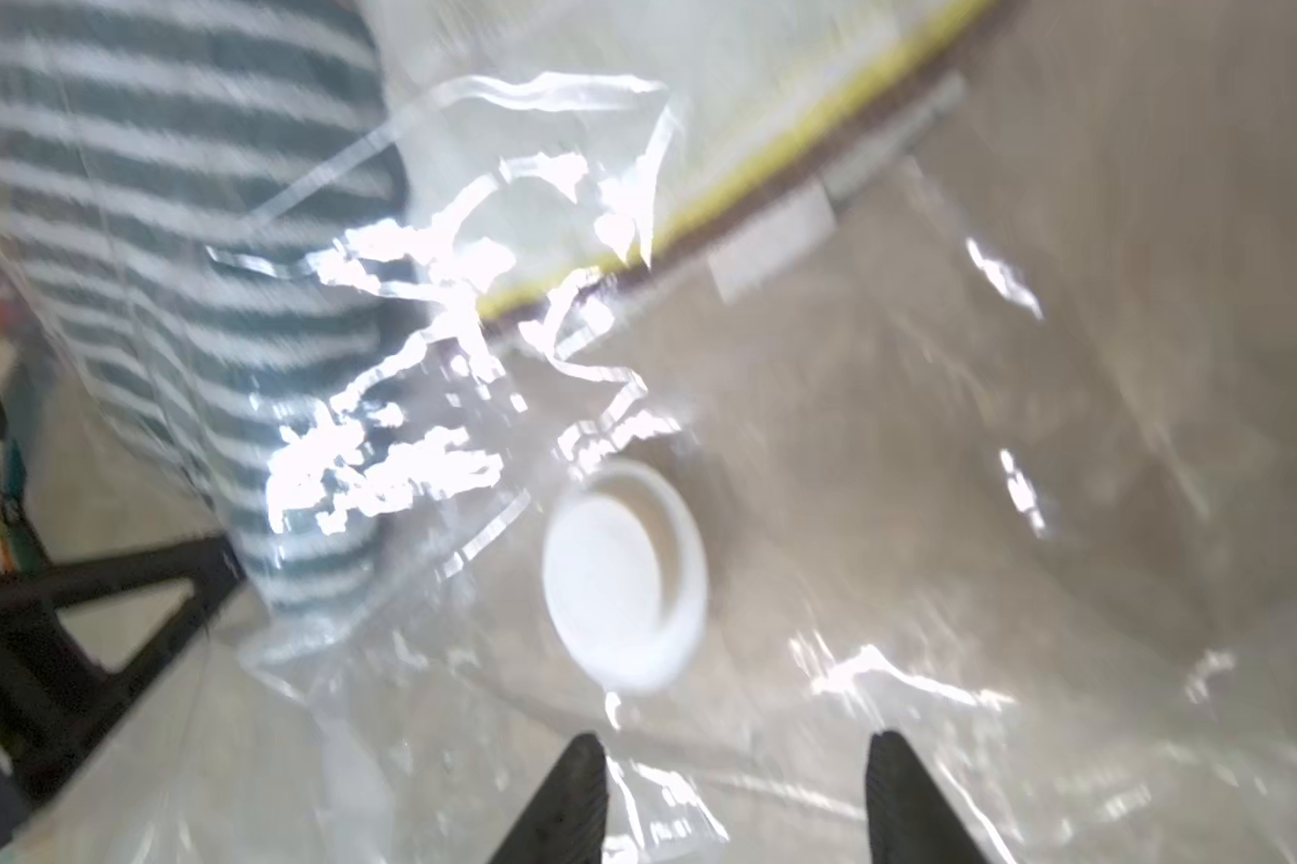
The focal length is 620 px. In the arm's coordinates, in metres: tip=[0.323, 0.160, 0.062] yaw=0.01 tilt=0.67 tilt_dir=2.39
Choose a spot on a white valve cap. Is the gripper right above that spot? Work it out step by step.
White valve cap: pixel (625, 574)
Spot straight below the gripper: (855, 645)
Gap right in the picture ~ -0.051 m
Gap up in the picture ~ 0.013 m
Picture right, in the arm's axes = (cos(yaw), sin(yaw)) = (cos(0.01), sin(0.01)) = (1.000, 0.010)
Picture up, in the arm's axes = (-sin(yaw), cos(yaw)) = (-0.010, 1.000)
Move = gap right * picture right + gap up * picture up = -0.051 * (1.000, 0.010) + 0.013 * (-0.010, 1.000) = (-0.051, 0.012) m
Target = tip + move = (0.323, 0.160) + (-0.051, 0.012) = (0.272, 0.172) m
Length of the move = sqrt((-0.051)**2 + 0.012**2) = 0.052 m
Lined up (within 0.02 m)? 0.052 >= 0.02, so no
